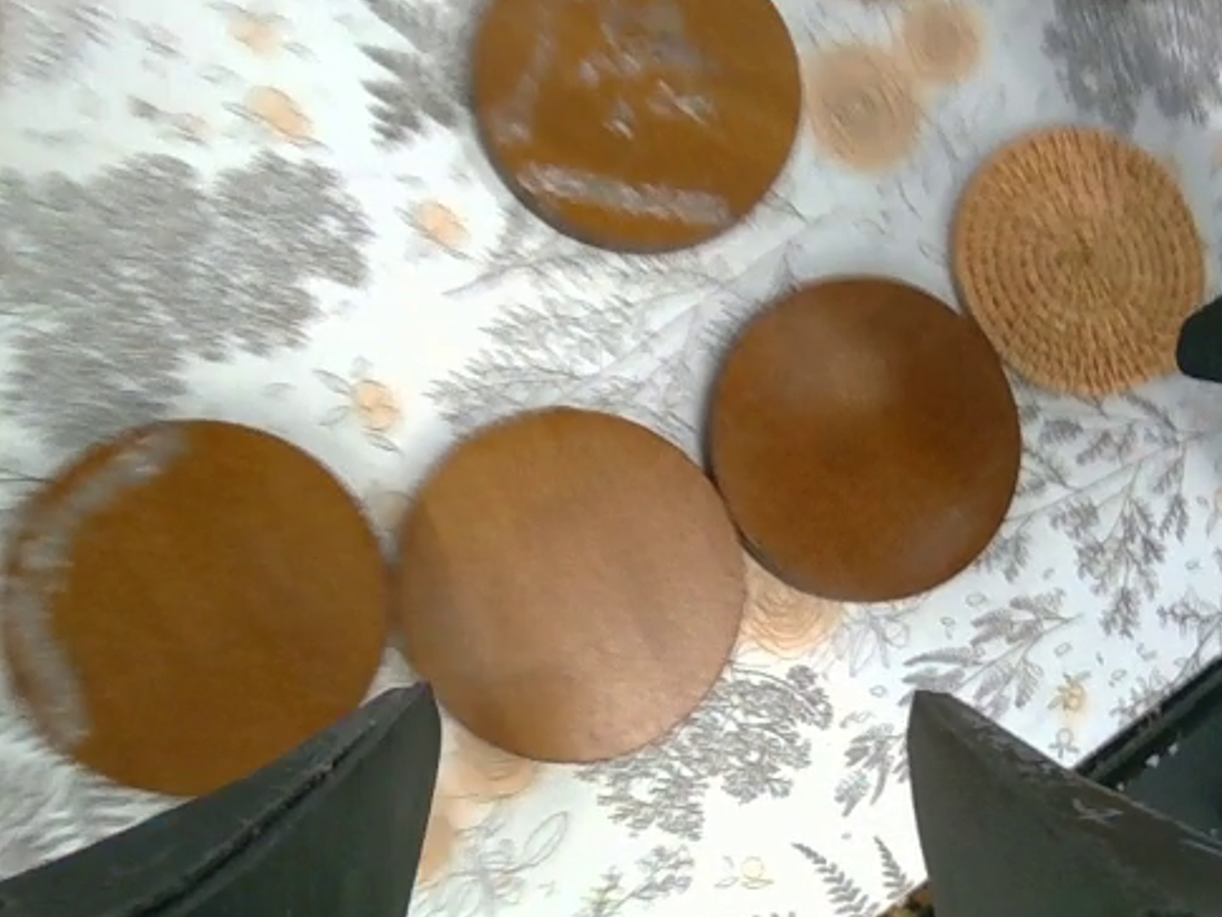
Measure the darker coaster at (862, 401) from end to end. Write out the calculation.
True span ≈ 10.8 cm
Endpoints: (864, 278), (864, 600)
Span in pixels = 600 - 278 = 322 px
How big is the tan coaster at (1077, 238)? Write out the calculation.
True span ≈ 9.7 cm
Endpoints: (1078, 129), (1078, 394)
Span in pixels = 394 - 129 = 265 px
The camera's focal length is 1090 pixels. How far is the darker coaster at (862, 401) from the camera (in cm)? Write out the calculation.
Distance from the camera = focal length · true span / span in pixels = 1090 · 10.8 / 322 = 36.6 cm
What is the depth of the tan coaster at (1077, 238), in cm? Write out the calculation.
Distance from the camera = focal length · true span / span in pixels = 1090 · 9.7 / 265 = 39.9 cm
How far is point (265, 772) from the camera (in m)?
0.11
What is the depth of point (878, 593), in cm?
35.6
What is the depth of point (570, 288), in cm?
35.3
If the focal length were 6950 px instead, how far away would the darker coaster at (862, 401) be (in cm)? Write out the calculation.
Distance from the camera = focal length · true span / span in pixels = 6950 · 10.8 / 322 = 233.1 cm
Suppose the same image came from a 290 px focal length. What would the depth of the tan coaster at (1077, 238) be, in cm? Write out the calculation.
Distance from the camera = focal length · true span / span in pixels = 290 · 9.7 / 265 = 10.6 cm
